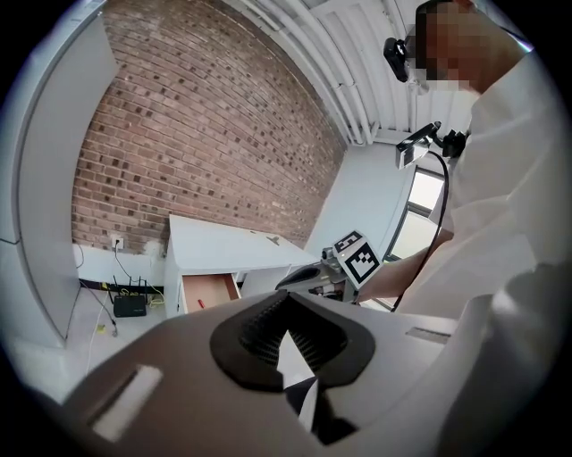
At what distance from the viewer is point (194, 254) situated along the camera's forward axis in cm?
56.0

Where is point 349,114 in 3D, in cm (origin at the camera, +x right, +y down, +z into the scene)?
(83.7, -149.6, 139.2)

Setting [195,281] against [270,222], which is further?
[270,222]

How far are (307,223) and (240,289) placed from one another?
1.39 metres

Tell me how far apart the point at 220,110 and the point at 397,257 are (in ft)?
9.16

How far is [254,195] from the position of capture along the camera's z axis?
1.29 meters

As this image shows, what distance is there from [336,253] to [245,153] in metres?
1.16

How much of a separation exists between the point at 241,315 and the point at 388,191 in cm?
241.9

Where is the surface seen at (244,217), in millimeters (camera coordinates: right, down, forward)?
(-415, -93, 1306)

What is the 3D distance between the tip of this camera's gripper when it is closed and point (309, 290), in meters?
0.13

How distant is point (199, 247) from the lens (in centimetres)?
64.0

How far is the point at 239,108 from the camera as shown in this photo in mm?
851

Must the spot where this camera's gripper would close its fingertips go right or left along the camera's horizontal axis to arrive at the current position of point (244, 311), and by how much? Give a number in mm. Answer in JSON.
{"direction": "left", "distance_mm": 34}

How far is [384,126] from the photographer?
165.5 cm

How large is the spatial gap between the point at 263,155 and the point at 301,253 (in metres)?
1.06

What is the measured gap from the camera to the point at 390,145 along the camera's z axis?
70.60 inches

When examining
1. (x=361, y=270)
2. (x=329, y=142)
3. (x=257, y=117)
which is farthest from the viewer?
(x=329, y=142)

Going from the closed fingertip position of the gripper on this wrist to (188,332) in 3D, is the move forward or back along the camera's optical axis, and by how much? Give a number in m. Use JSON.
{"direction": "back", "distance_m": 0.065}

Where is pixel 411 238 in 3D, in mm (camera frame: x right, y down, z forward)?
(2027, 197, 1713)

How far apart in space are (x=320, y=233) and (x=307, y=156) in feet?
4.20

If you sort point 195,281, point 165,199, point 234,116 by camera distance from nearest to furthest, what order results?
point 195,281
point 165,199
point 234,116

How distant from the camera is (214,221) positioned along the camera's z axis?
1.10m

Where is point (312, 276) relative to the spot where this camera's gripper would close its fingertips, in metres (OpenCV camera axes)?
(0.043, 0.043, 0.139)

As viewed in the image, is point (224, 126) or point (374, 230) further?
point (374, 230)

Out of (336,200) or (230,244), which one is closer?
(230,244)

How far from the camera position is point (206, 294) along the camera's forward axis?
63.0 cm

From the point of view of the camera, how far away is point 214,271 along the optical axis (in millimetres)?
585
